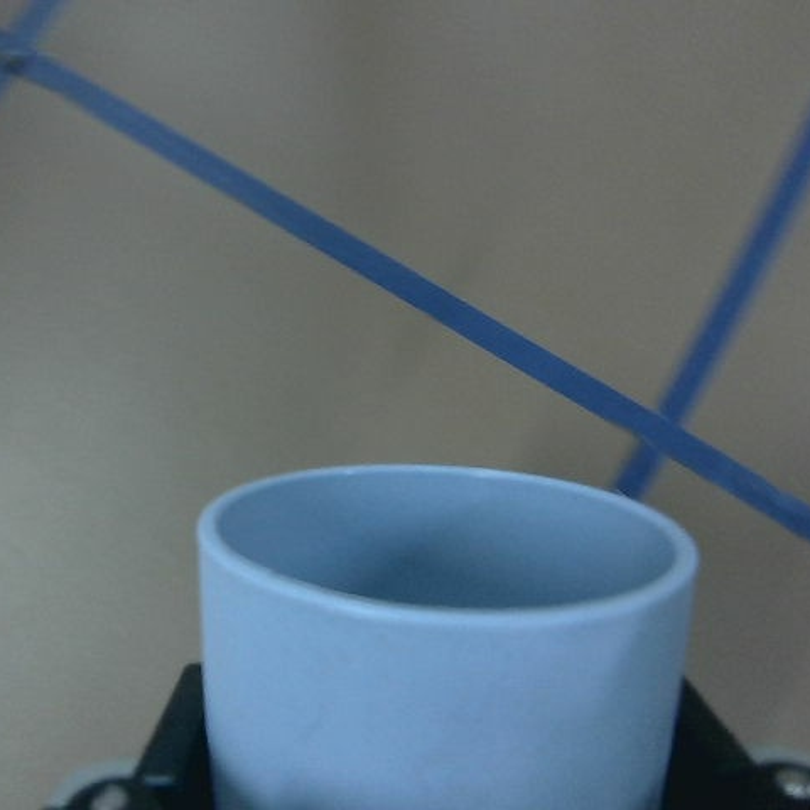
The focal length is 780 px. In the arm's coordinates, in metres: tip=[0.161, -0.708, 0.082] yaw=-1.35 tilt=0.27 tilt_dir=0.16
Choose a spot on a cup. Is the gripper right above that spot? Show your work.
Cup: at (434, 637)
Where the gripper would land: (423, 689)
Error right in the image: about -0.001 m
Error up in the image: about 0.017 m
Image right, in the arm's axes = (cos(yaw), sin(yaw)) = (cos(-1.35), sin(-1.35)) = (0.219, -0.976)
Image up, in the arm's axes = (-sin(yaw), cos(yaw)) = (0.976, 0.219)
Move = error right * image right + error up * image up = -0.001 * (0.219, -0.976) + 0.017 * (0.976, 0.219) = (0.016, 0.005) m
New position = tip + move = (0.161, -0.708) + (0.016, 0.005) = (0.177, -0.703) m
Distance to move = sqrt(0.016^2 + 0.005^2) = 0.017 m
Lined up (within 0.02 m)? 0.017 < 0.02, so yes
